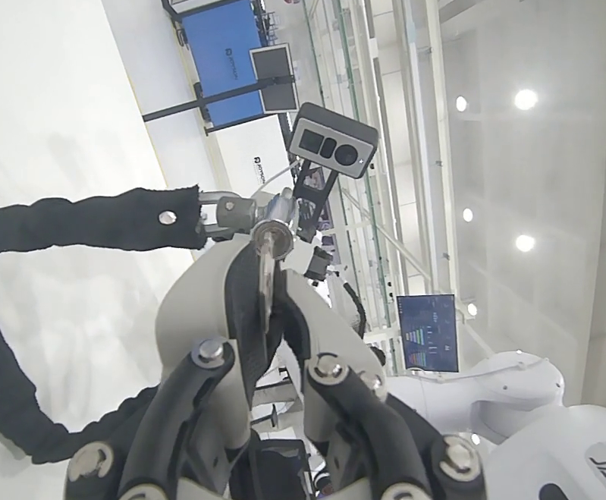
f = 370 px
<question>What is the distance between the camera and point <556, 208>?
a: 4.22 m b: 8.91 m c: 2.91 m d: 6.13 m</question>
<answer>a</answer>
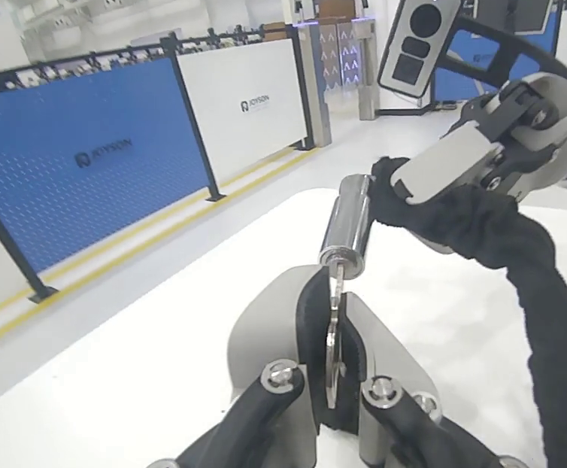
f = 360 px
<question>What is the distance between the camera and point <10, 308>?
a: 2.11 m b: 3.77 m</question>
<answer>a</answer>
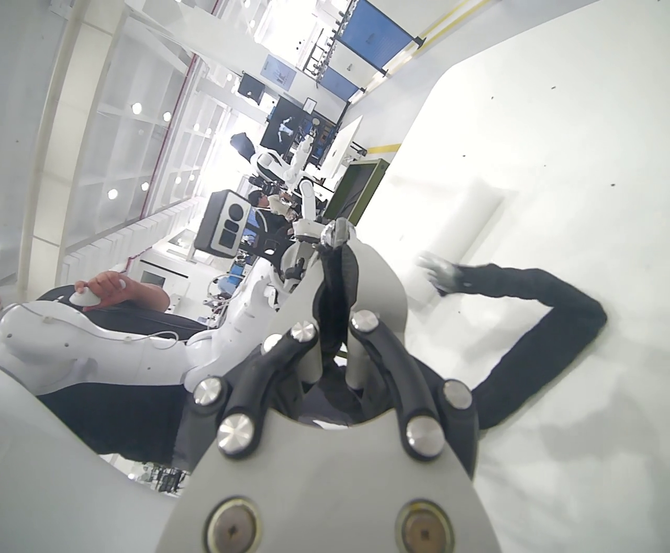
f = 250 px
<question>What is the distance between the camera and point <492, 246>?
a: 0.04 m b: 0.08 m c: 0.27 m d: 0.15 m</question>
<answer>c</answer>
